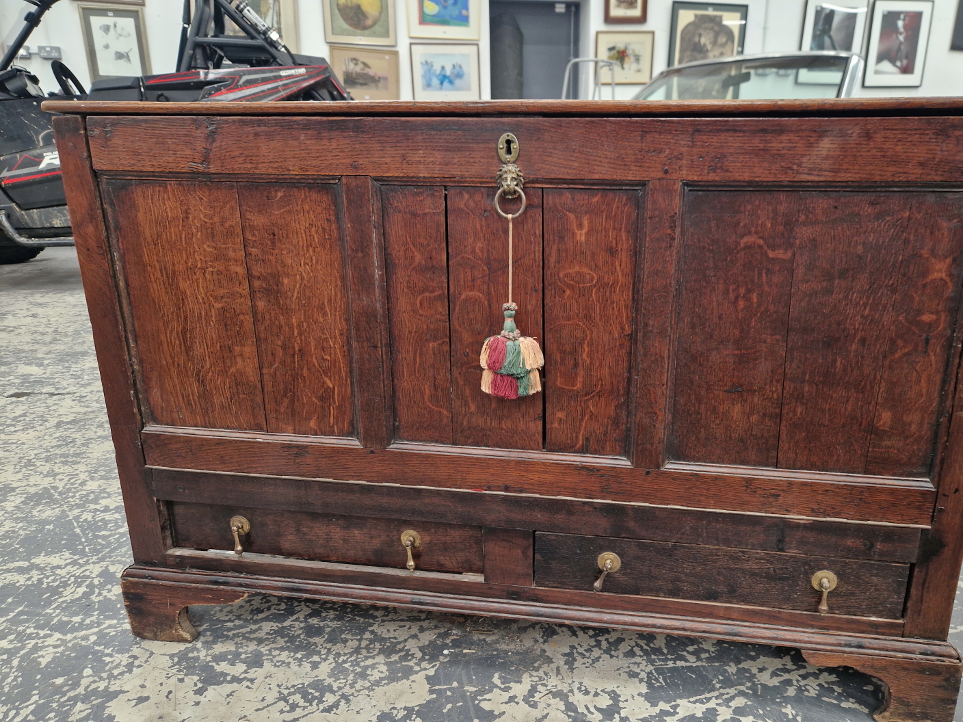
[request] How far is the left drawer at [331, 537] to the raised wooden panel at [816, 328], in centimeters?
[reply] 78.0 cm
[request] How far away from the viewer does the wooden chest at [652, 335] sit, in centimeters?
[reply] 112.7 cm
[request] How far is the left drawer at [331, 537] from me, looking through this camera, in centimeters?
[reply] 130.9 cm
[request] For this image, determine the depth of the raised wooden panel at [816, 328]. Give it in centimeters.
[reply] 109.7 cm
[request] Is it more than 80 cm from the camera to the hanging tassel? (yes/no)
[reply] yes
